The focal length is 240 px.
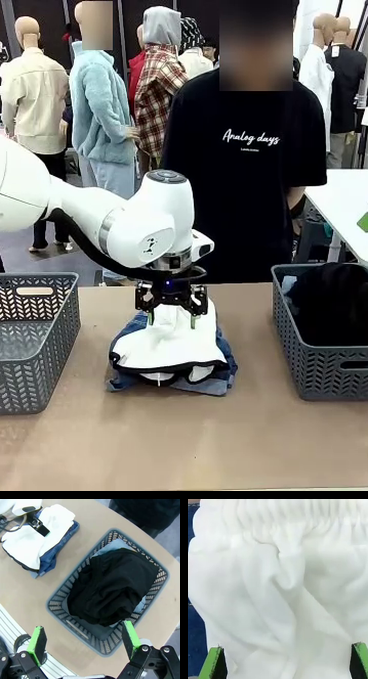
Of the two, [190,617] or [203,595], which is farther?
[190,617]

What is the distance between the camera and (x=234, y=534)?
0.376ft

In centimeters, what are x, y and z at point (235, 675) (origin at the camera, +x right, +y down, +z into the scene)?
(-2.7, 5.5, 14.4)

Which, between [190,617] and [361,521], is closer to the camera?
[361,521]

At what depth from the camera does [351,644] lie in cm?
13.5

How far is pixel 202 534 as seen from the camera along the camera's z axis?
118 mm

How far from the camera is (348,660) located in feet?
0.453

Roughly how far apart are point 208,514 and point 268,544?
36 mm

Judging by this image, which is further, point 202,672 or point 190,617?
point 190,617

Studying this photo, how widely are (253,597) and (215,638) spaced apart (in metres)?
0.040

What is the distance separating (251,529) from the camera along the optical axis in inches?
4.48

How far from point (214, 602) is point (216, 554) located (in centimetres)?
2.5

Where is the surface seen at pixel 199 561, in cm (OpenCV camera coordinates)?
(-4.0, -1.4, 11.7)

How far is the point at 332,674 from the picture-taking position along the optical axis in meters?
0.141

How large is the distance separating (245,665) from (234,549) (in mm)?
71

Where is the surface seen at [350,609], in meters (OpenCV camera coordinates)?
(0.040, 0.012, 0.128)

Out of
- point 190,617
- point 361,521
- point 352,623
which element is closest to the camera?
point 361,521

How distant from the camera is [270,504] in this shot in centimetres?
11.0

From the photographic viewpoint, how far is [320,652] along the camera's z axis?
0.136 m

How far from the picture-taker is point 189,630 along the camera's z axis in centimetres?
17.6

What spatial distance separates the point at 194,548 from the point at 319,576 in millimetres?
67

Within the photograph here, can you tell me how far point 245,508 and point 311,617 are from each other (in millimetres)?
66

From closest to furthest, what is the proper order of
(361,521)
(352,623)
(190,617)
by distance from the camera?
(361,521)
(352,623)
(190,617)
